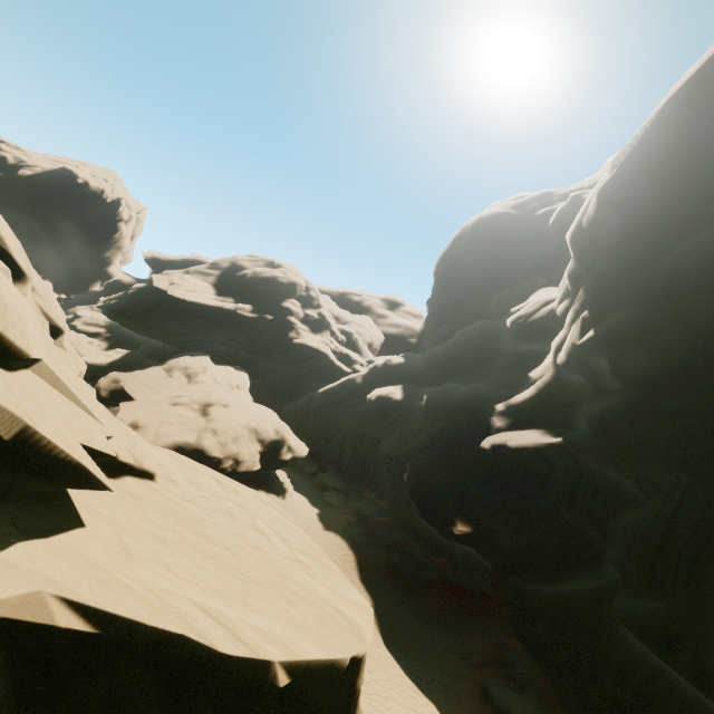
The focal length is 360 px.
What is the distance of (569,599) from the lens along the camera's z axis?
1590cm

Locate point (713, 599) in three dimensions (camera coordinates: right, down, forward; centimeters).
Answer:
(1058, 721, 1060)

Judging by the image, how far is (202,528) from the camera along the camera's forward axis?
669 cm

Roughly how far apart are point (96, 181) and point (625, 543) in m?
82.2

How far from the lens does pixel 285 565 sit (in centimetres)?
708

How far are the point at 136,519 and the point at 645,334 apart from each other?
18.9 meters

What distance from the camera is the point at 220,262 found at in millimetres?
50219

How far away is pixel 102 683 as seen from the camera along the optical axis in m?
3.46

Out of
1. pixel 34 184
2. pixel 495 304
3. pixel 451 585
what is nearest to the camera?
pixel 451 585

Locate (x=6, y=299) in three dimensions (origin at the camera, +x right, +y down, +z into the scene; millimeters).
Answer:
(-3472, -569, 3533)

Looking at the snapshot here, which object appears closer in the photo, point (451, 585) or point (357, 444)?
point (451, 585)

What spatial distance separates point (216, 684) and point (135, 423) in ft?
85.0

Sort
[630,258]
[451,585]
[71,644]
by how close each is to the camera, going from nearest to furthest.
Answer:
[71,644]
[630,258]
[451,585]

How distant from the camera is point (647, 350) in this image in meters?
15.4

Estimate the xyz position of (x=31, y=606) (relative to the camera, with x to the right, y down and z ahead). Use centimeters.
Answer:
(-281, 215, 308)

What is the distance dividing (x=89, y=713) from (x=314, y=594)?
3.59m

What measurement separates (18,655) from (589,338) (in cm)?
2087

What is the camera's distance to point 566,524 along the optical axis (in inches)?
783

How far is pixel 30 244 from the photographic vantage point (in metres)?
55.4

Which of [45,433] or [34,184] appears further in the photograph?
[34,184]

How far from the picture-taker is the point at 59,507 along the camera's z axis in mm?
4512

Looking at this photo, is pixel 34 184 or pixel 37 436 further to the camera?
pixel 34 184

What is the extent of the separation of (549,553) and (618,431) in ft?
25.7
